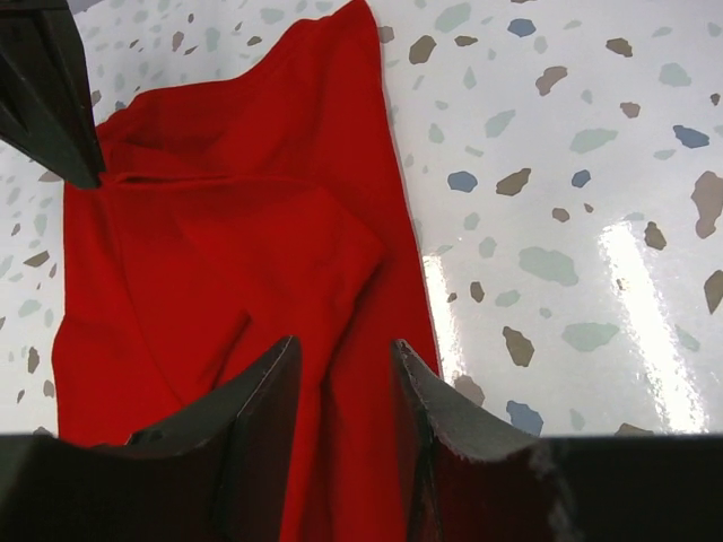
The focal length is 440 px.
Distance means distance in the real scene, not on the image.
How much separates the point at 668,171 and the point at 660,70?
0.182 feet

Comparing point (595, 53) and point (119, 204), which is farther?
point (119, 204)

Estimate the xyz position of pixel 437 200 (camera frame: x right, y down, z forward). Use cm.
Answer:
(3.6, -3.9, 23.2)

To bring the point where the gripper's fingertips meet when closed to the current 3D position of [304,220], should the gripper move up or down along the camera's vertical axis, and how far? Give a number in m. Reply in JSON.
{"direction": "up", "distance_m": 0.054}

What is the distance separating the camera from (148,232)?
0.286 m

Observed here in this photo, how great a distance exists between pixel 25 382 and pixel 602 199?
1.213 ft

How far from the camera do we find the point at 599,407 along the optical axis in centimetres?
17.9

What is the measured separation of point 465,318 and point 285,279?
9.6 centimetres

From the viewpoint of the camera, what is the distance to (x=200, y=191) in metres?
0.274

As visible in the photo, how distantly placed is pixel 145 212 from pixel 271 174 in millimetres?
99

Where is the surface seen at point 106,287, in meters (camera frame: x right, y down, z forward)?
(-0.170, 0.008, 0.282)

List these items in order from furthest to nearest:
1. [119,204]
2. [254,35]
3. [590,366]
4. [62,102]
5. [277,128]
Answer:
[254,35] > [119,204] > [277,128] > [62,102] > [590,366]

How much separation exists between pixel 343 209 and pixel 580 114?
0.423 ft

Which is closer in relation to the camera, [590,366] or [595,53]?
[590,366]

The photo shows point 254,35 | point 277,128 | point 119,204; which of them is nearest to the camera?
point 277,128

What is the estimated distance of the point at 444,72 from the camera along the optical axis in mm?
256

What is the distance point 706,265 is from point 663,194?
0.119 feet

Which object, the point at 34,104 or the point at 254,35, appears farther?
the point at 254,35

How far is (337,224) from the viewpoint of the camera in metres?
0.230

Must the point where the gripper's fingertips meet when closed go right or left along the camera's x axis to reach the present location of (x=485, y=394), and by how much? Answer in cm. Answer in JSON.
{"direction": "right", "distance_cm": 6.0}

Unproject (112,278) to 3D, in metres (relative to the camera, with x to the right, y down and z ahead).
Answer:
(-0.166, 0.002, 0.283)

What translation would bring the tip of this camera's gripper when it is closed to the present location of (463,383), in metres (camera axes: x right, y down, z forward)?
(0.051, 0.025, 0.052)

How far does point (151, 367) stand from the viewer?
25.4cm

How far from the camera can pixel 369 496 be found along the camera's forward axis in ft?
0.623

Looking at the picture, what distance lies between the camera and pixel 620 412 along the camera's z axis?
0.577ft

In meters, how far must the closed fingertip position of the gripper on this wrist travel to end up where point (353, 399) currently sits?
0.067

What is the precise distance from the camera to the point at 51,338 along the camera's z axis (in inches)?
11.77
